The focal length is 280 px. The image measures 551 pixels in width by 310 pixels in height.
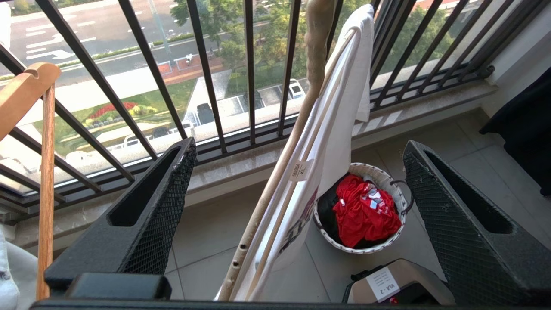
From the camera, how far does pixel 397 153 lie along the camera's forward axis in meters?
1.544

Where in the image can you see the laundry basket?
[389, 181]

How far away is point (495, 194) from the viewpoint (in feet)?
4.866
